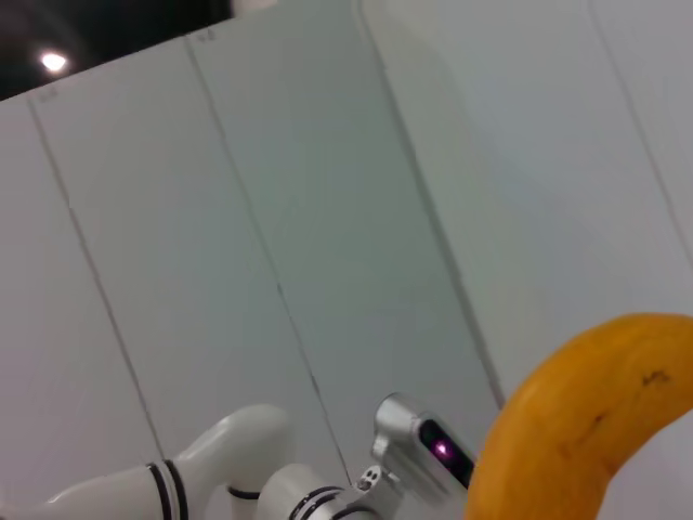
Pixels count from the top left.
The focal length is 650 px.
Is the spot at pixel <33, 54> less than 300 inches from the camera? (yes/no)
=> yes
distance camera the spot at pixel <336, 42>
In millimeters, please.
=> about 1384 millimeters
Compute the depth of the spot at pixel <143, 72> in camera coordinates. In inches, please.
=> about 53.1 inches
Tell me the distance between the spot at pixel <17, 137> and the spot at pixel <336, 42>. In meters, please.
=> about 0.674 meters
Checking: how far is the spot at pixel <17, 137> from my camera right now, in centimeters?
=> about 133.2 centimeters
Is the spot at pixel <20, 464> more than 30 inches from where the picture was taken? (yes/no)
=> yes
